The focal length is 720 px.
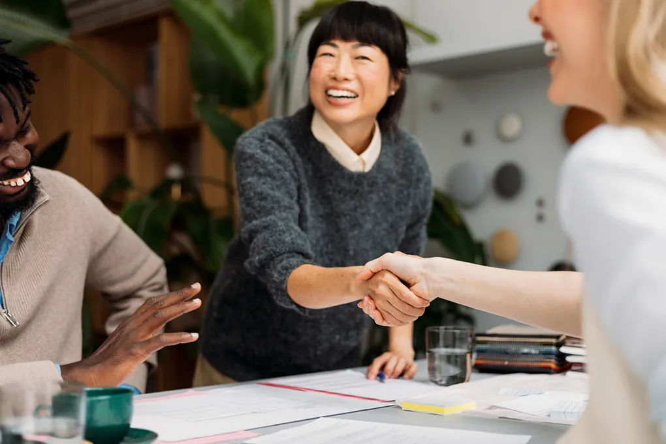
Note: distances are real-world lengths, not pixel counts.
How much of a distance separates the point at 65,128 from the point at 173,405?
3670 mm

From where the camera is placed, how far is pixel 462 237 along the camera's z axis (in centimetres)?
260

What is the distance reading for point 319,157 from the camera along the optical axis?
1677mm

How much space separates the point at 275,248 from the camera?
142 centimetres

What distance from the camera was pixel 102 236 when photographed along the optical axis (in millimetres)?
1627

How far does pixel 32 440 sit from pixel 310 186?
1.02 meters

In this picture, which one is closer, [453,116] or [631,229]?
[631,229]

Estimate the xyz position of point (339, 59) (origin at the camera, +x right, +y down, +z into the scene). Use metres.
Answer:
(0.02, -0.37, 1.63)

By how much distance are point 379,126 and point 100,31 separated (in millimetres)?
3006

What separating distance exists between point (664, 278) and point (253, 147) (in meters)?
1.13

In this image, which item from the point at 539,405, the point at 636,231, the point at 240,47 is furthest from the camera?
the point at 240,47

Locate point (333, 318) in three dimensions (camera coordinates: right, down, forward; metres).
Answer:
(0.00, 0.22, 1.66)

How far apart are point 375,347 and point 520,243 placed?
2.28 ft

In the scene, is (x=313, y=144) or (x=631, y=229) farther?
(x=313, y=144)

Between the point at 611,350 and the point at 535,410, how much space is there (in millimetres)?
571

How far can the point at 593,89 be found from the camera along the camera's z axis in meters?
0.76

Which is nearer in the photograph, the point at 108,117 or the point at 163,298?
the point at 163,298

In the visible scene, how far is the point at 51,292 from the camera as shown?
1.51 metres

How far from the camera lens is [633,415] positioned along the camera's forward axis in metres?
0.62

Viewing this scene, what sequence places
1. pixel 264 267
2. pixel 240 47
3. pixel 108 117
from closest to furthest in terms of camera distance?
1. pixel 264 267
2. pixel 240 47
3. pixel 108 117

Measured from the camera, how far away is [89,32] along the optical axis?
426 cm

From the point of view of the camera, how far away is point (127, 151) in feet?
13.6

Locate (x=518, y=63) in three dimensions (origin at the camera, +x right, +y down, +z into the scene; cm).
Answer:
(68, -58, 264)
